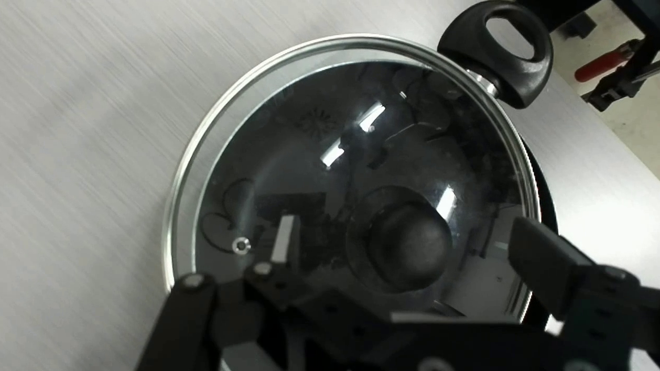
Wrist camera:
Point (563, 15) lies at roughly 21in from the camera.
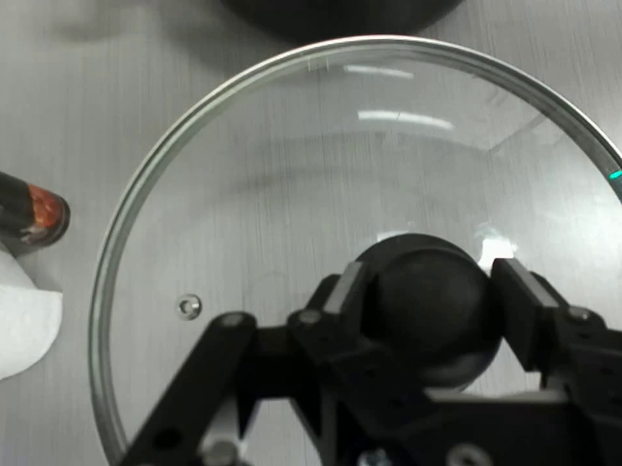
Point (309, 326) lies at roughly 5in from the camera.
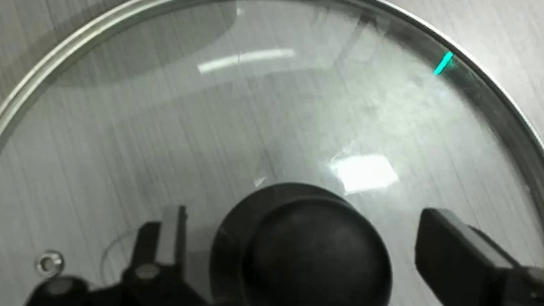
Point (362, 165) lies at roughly 9in from the camera.
